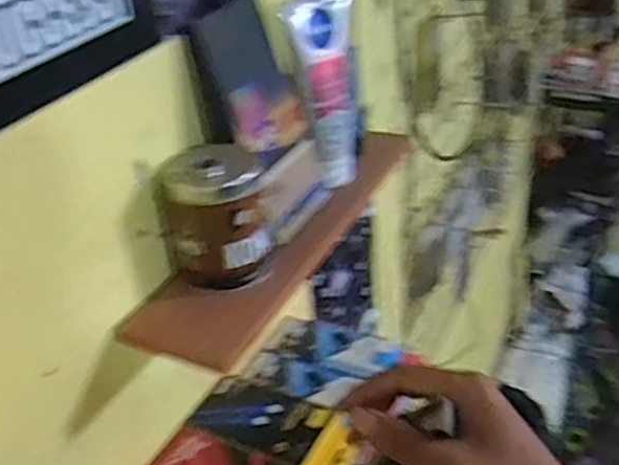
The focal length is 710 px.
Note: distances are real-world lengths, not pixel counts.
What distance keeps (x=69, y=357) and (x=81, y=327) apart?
22 mm

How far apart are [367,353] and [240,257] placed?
0.248 m

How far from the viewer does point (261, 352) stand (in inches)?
29.05

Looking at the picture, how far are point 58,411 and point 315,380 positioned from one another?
27.8cm

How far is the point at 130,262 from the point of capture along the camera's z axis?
531 mm

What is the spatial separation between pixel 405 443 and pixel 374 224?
0.619m

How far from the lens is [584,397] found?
2.131 meters

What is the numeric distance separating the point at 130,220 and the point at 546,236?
1.968 meters

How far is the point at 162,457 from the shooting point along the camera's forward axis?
605 millimetres

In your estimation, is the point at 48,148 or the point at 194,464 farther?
the point at 194,464

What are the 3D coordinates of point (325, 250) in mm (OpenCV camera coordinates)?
(19, 22, 864)

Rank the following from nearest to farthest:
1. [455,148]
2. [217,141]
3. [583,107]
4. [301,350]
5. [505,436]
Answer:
[505,436] → [217,141] → [301,350] → [455,148] → [583,107]

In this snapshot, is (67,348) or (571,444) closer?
(67,348)

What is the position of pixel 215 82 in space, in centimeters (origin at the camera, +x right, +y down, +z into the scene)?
(-7.4, -11.7, 54.8)

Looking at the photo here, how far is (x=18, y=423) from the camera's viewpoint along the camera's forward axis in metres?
0.455

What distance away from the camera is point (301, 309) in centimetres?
81.7

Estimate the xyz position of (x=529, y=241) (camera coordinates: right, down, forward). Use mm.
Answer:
(689, 27, 2277)

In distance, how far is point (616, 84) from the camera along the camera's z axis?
2264mm

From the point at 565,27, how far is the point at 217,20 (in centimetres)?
173.6

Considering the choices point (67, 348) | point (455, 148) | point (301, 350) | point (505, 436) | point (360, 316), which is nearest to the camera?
point (505, 436)

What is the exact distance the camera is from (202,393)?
2.047 feet

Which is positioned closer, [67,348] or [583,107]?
[67,348]

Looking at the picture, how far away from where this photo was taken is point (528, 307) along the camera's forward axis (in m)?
2.317
